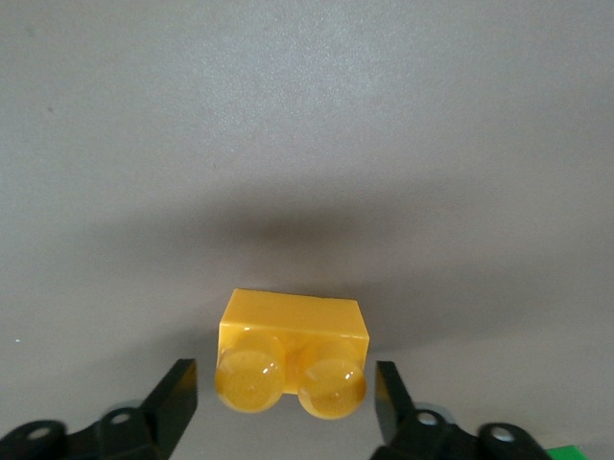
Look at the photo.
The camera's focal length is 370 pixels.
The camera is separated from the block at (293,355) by 150 millimeters.
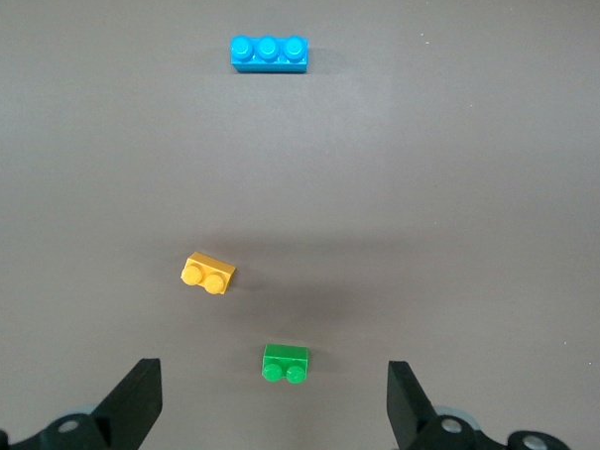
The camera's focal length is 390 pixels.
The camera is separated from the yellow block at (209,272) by 511 millimeters.
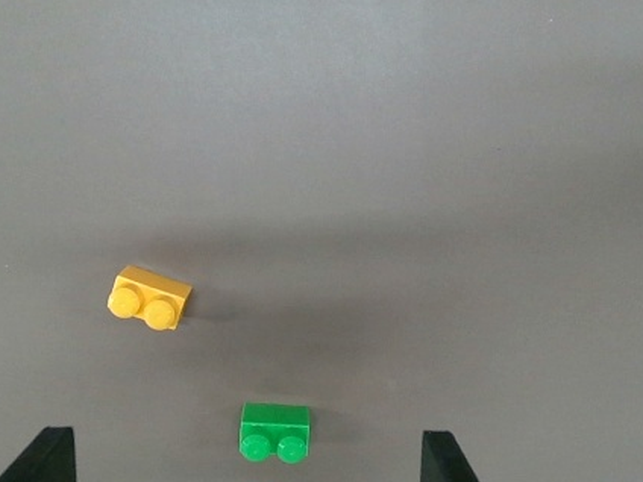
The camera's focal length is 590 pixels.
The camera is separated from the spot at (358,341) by 561 millimeters.
